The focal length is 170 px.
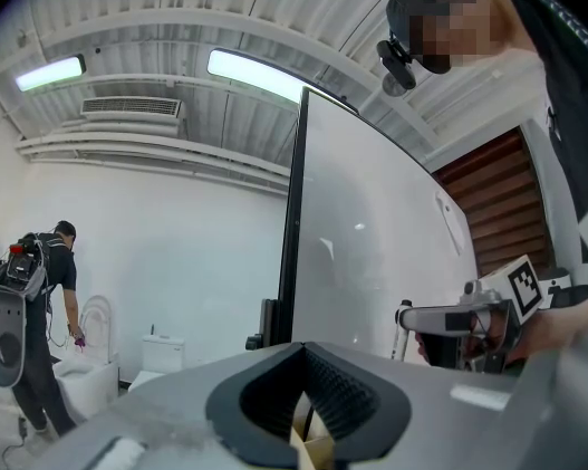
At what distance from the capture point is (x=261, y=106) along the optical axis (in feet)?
4.81

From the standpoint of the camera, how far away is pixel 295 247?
23.6 cm

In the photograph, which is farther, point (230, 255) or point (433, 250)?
point (230, 255)

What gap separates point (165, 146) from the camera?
1483mm

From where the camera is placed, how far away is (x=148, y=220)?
5.043 ft

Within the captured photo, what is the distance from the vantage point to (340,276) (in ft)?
0.85

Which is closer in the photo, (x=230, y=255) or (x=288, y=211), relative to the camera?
(x=288, y=211)

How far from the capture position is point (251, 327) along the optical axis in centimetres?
166.8

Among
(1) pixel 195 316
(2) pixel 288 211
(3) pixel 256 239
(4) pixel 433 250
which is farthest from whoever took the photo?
(3) pixel 256 239

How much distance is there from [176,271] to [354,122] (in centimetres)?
190.7

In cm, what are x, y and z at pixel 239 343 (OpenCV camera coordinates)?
(-59.9, 116.5, 155.3)

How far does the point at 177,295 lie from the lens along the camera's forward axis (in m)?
1.46

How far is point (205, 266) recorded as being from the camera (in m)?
1.68

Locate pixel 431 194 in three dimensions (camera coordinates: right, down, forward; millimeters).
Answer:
(543, -172, 560)

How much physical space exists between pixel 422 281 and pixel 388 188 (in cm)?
25.9

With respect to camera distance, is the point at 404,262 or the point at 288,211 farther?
the point at 404,262

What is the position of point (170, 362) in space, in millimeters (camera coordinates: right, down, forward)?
(-1099, 1088, 1026)

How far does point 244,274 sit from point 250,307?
386 millimetres

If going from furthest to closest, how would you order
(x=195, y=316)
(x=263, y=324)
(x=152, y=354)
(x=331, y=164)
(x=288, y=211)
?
1. (x=195, y=316)
2. (x=152, y=354)
3. (x=331, y=164)
4. (x=288, y=211)
5. (x=263, y=324)

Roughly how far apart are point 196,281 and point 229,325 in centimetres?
58.2

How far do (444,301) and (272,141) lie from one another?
2.10 metres

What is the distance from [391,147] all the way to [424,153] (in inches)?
65.81

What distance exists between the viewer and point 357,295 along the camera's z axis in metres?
0.26
